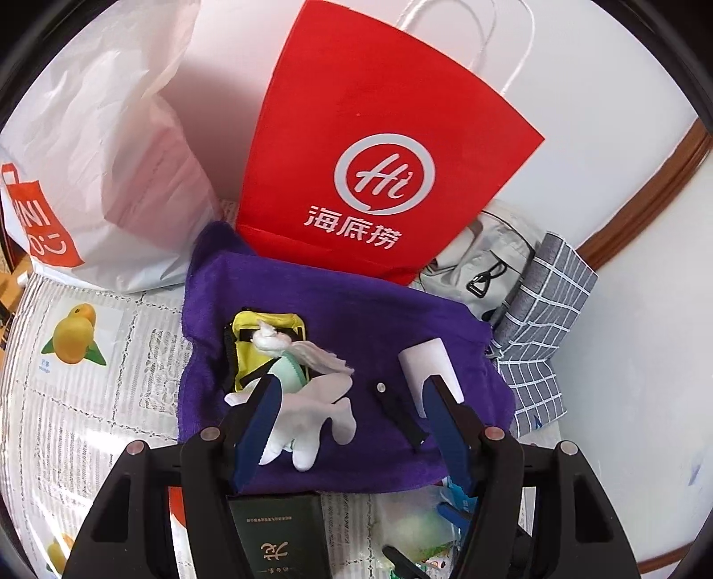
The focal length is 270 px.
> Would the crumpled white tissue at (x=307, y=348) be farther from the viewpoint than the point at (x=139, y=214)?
Yes
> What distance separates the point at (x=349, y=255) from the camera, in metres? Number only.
0.295
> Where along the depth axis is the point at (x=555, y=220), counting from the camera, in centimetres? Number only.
42.7
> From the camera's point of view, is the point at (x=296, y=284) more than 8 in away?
Yes
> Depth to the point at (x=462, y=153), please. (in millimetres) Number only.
189
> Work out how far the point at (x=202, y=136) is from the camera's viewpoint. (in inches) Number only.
9.3
